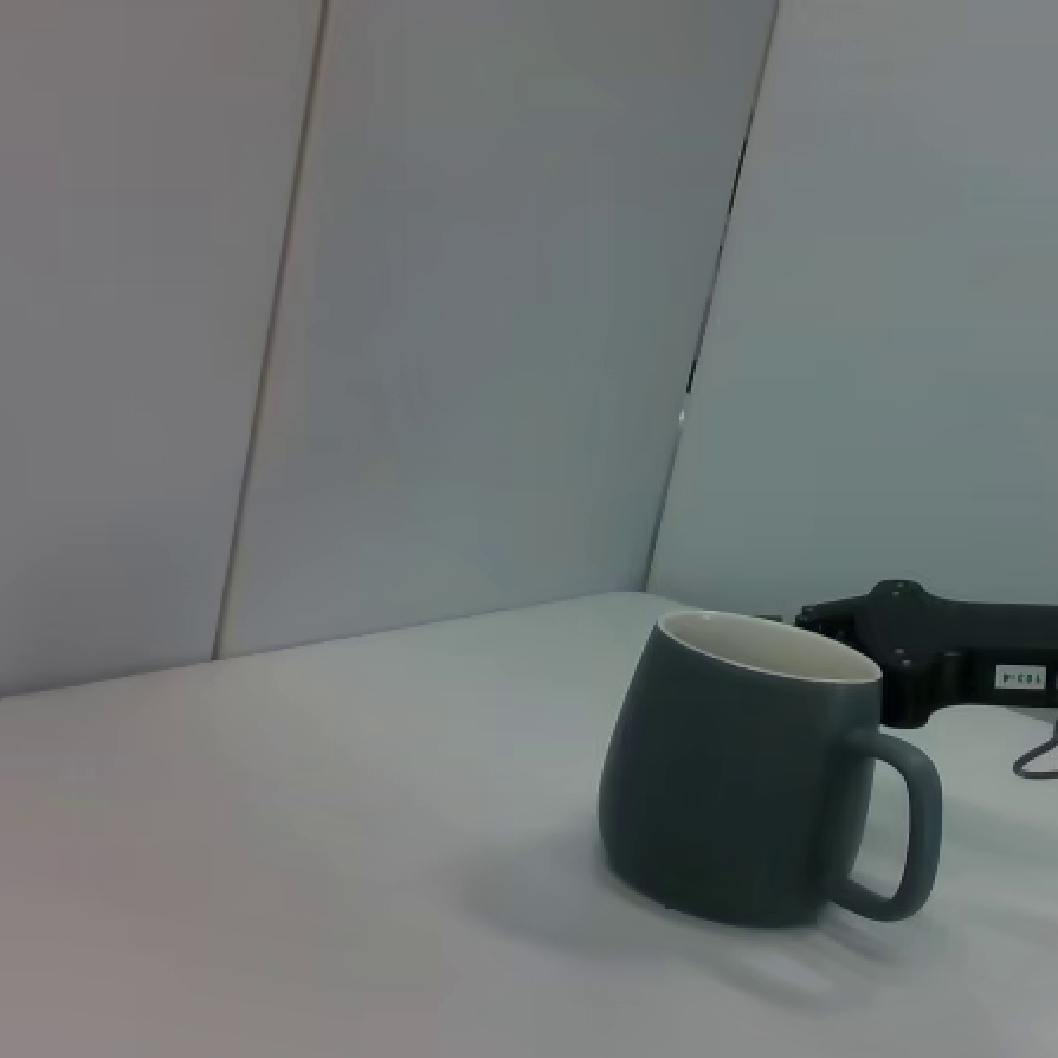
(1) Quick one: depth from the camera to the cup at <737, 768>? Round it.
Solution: 47 centimeters
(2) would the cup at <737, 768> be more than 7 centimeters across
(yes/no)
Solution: Yes
